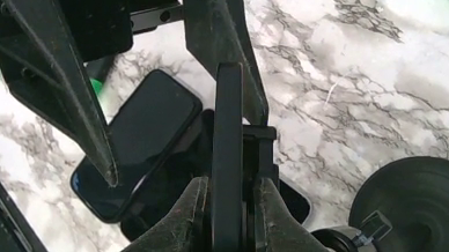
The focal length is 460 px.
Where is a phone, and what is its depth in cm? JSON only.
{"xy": [159, 113], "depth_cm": 44.6}
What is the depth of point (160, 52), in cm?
47.6
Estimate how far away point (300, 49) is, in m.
0.425
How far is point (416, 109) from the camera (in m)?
0.376
